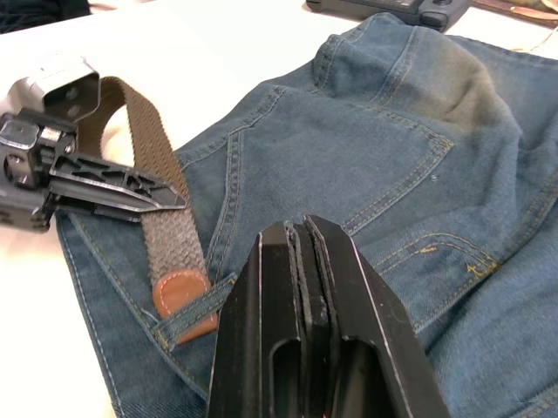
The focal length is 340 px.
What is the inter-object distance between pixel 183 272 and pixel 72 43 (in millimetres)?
416

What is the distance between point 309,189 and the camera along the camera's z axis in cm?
24.6

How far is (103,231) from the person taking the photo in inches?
7.84

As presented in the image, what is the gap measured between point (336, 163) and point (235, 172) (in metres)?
0.078

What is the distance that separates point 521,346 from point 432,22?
379mm

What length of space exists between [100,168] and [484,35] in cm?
44.6

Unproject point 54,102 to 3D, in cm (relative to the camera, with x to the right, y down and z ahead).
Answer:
(-11.9, -5.4, 18.3)

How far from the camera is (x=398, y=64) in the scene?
1.113 feet

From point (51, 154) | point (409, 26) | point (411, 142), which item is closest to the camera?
point (51, 154)

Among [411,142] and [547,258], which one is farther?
[411,142]

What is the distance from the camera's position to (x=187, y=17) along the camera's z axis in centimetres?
47.0

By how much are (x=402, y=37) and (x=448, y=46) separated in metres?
0.050

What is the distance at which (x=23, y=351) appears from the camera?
19.6 cm

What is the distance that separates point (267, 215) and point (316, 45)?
0.864ft

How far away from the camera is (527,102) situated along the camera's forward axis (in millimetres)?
302

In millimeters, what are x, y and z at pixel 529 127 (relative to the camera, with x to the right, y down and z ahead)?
(213, -63, 280)

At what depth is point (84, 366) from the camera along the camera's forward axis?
18.7cm

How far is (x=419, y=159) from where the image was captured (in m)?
0.257

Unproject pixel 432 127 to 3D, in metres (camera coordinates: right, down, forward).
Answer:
(0.130, -0.063, 0.280)

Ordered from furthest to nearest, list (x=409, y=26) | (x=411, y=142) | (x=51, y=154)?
(x=409, y=26)
(x=411, y=142)
(x=51, y=154)

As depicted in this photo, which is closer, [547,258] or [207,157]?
[547,258]

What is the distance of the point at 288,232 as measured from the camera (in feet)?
0.267

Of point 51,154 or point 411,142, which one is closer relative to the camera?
point 51,154
